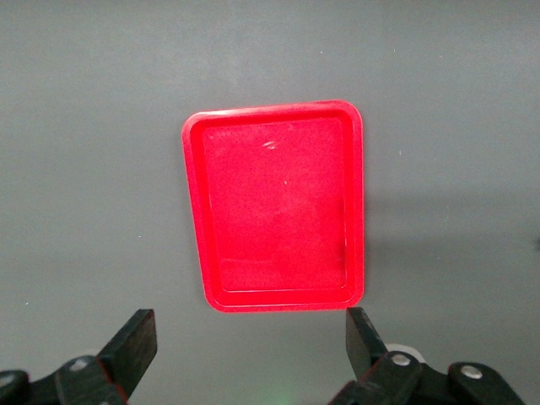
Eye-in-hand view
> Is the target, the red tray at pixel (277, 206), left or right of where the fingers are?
right
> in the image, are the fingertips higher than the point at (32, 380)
yes
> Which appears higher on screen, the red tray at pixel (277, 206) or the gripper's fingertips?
the red tray at pixel (277, 206)
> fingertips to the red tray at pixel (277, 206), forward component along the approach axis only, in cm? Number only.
36.8
